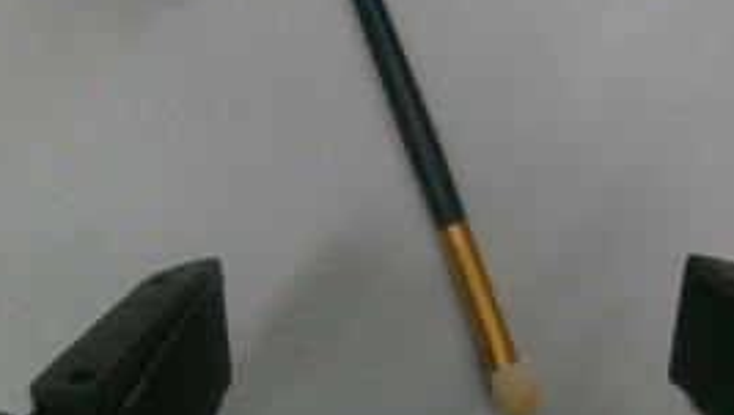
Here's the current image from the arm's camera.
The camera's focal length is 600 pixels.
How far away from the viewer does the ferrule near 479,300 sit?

Somewhere near 13.9 centimetres.

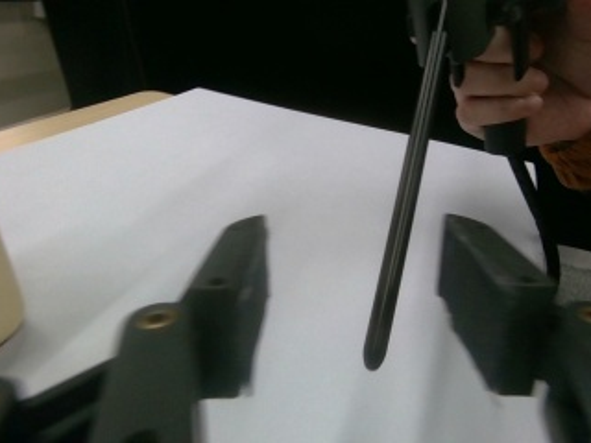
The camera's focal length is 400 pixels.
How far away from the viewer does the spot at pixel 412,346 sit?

Somewhere near 23.2 centimetres.

